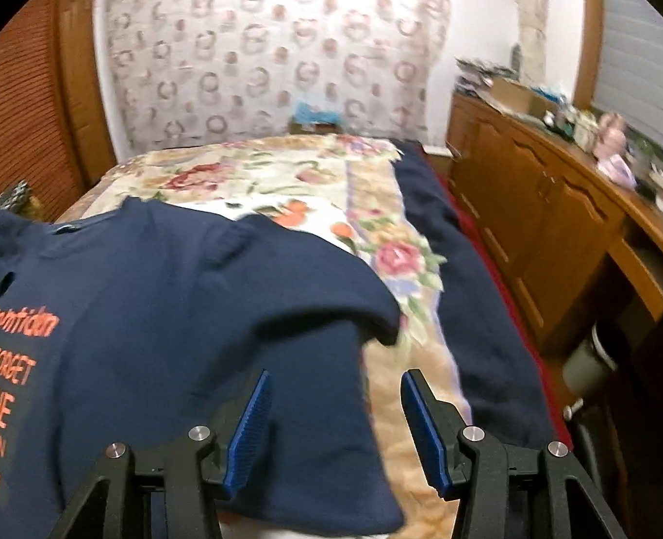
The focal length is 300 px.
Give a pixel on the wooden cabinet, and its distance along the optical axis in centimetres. (547,222), 98.2 cm
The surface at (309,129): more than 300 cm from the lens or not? no
